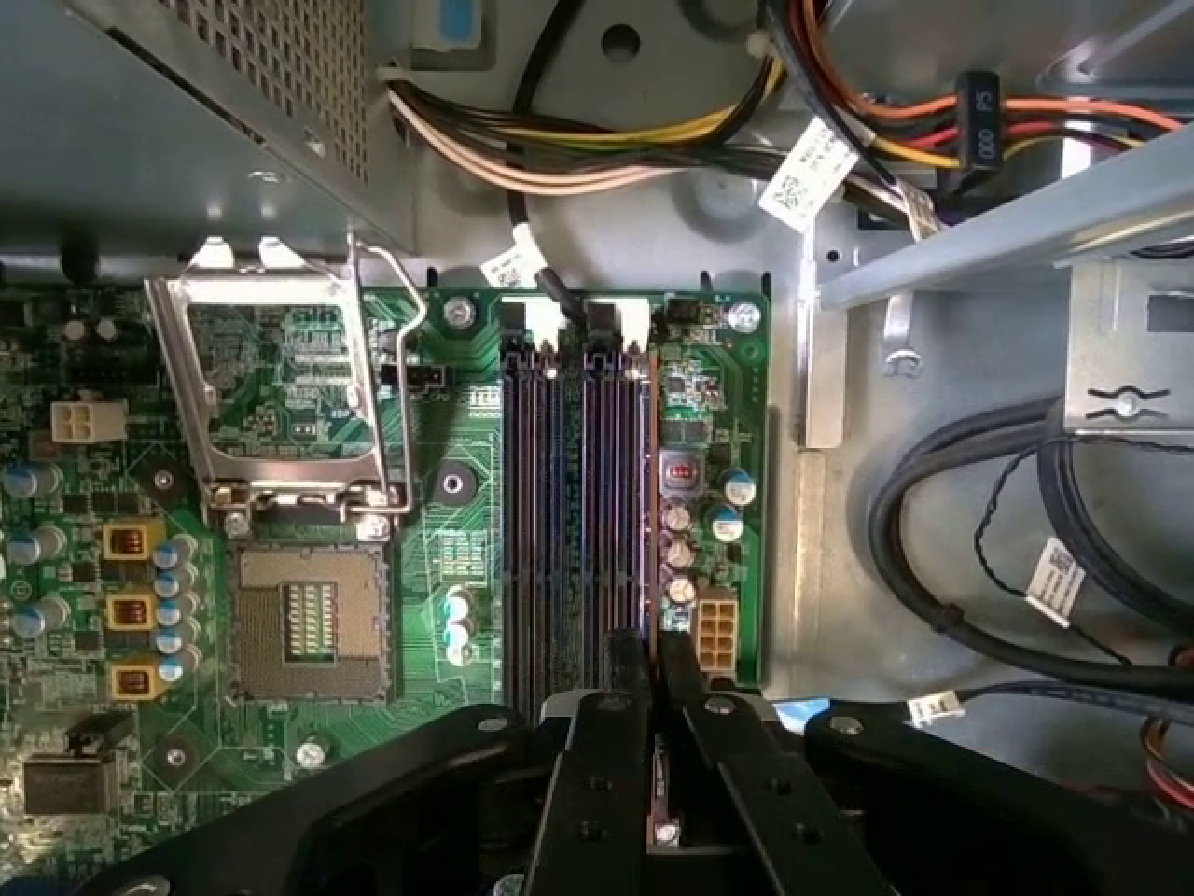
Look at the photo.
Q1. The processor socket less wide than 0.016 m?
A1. No

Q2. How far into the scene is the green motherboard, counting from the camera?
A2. Approximately 0.192 m

